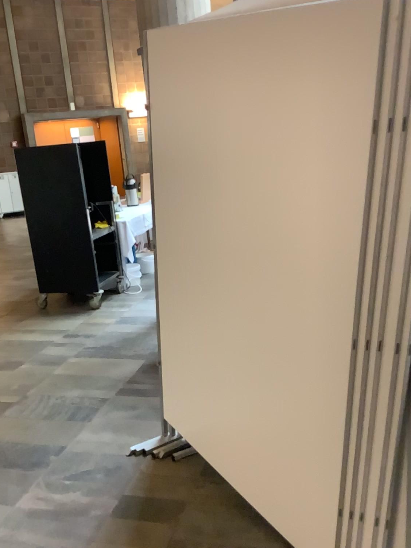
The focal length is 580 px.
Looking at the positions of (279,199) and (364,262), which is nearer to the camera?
(364,262)

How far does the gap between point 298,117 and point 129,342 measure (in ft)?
10.1

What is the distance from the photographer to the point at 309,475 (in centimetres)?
195

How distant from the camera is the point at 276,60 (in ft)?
5.63

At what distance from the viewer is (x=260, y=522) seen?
2.26m

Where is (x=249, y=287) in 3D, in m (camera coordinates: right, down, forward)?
(0.16, 0.05, 2.05)

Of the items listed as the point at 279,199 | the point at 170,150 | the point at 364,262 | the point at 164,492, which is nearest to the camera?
the point at 364,262

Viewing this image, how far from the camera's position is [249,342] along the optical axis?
83.1 inches

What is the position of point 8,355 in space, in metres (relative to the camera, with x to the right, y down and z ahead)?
(-1.51, 0.63, 4.39)

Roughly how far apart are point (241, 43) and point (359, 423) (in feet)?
4.01

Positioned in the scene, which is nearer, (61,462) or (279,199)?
(279,199)

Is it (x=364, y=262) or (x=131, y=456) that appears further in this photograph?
(x=131, y=456)

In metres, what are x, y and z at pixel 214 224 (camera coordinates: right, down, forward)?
(0.03, -0.18, 2.17)

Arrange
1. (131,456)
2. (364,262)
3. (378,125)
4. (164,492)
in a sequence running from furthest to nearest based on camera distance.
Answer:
(131,456) → (164,492) → (364,262) → (378,125)

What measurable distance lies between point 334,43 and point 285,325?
2.83 feet

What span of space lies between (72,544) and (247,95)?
1796 millimetres

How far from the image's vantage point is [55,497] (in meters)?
2.54

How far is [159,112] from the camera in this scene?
2320 millimetres

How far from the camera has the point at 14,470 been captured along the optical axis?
9.15 feet

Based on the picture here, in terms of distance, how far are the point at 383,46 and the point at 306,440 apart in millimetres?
1216

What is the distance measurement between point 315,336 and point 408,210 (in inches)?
19.9

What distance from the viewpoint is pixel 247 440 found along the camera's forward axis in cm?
226

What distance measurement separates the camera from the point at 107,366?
4011 millimetres
